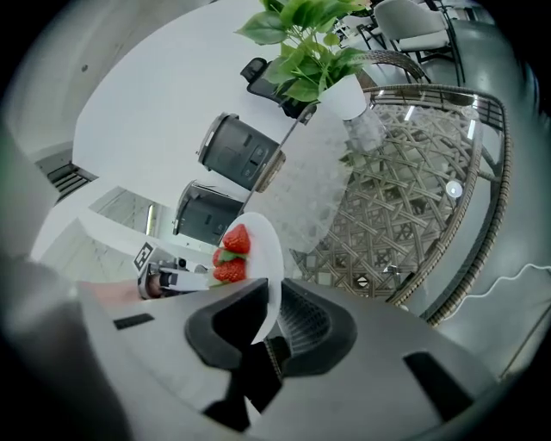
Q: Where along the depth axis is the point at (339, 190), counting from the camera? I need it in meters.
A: 0.23 meters
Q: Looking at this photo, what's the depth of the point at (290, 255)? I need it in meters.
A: 0.28 meters
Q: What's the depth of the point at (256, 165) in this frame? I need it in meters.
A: 1.21 meters
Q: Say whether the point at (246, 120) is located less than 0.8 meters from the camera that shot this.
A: No
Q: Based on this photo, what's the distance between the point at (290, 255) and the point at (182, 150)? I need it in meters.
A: 1.94 meters
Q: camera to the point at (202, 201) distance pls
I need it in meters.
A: 1.27 meters
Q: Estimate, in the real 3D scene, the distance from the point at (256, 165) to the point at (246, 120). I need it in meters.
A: 0.75 meters
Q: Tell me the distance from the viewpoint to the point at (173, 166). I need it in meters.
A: 1.47 meters
